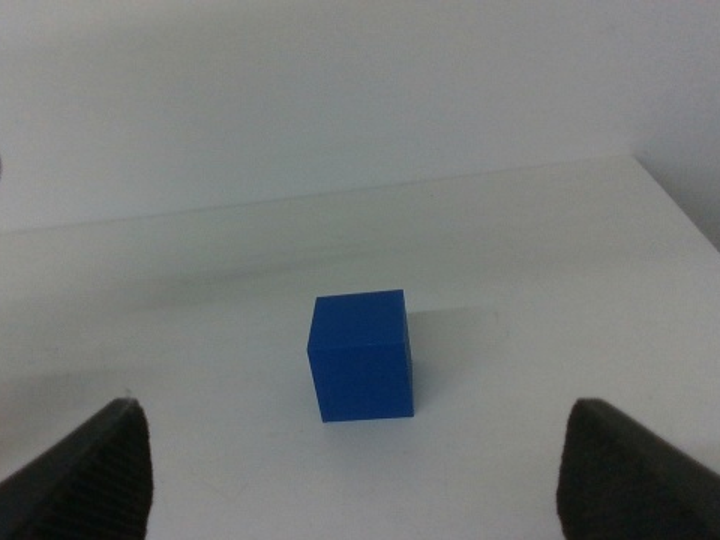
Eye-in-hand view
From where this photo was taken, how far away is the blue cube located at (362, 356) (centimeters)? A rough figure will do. Approximately 33 centimeters.
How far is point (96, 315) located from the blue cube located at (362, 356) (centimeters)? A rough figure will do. Approximately 26 centimeters.
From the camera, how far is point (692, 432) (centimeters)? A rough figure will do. Approximately 34 centimeters.
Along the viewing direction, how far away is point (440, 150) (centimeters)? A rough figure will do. Approximately 63 centimeters.
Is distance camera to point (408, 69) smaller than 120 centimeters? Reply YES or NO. YES.
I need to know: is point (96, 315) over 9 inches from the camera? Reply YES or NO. YES.
